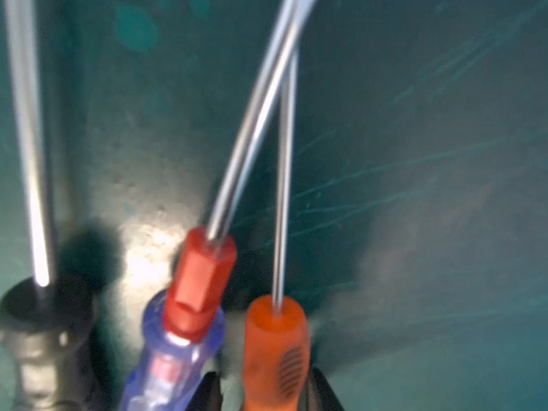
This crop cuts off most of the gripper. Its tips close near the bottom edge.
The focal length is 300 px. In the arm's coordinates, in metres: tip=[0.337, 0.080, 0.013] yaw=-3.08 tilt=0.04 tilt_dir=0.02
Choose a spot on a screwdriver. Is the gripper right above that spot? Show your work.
Screwdriver: pixel (47, 310)
Where the gripper would land: (270, 404)
Offset right in the image ≈ -0.053 m
Offset up in the image ≈ 0.041 m
Image right, in the arm's axes = (cos(yaw), sin(yaw)) = (cos(-3.08), sin(-3.08)) = (-0.998, -0.062)
Image up, in the arm's axes = (-sin(yaw), cos(yaw)) = (0.062, -0.998)
Move = offset right · image right + offset up · image up = -0.053 · (-0.998, -0.062) + 0.041 · (0.062, -0.998) = (0.055, -0.038) m
New position = tip + move = (0.337, 0.080) + (0.055, -0.038) = (0.392, 0.042) m
Distance to move = √(0.055² + (-0.038)²) = 0.067 m
Lined up (within 0.02 m)? 0.067 ≥ 0.02, so no
